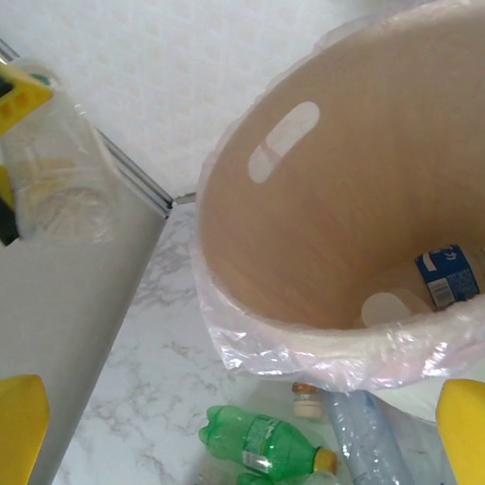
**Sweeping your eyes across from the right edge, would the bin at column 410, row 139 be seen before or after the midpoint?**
Before.

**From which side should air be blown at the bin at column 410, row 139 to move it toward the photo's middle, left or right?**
Right.

